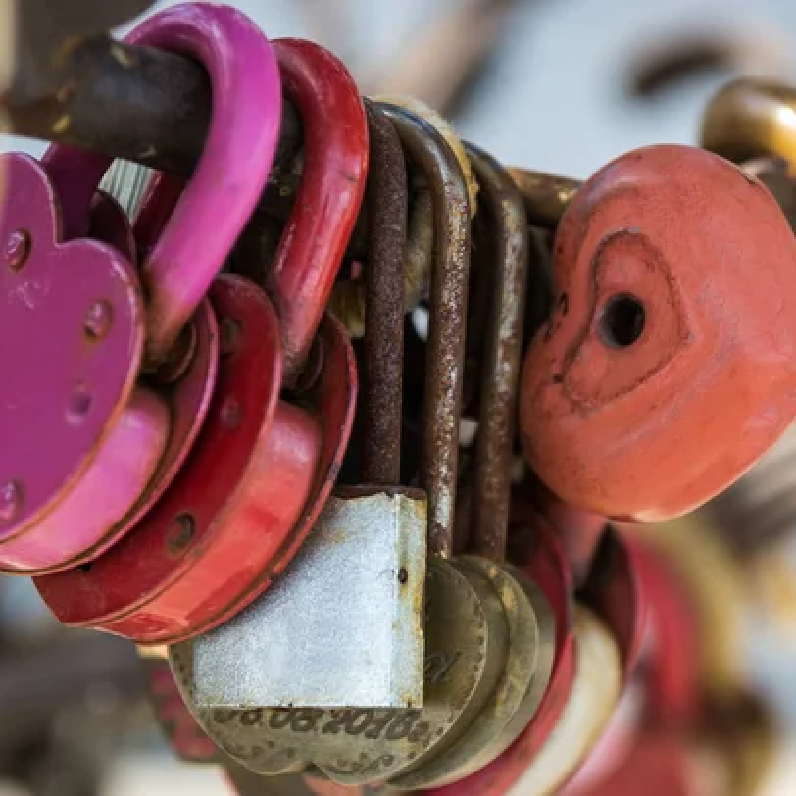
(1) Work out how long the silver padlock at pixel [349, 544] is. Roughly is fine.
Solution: ~8cm
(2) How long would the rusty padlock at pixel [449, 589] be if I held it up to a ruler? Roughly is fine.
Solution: ~9cm
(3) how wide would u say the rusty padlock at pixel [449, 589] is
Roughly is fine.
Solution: ~5cm
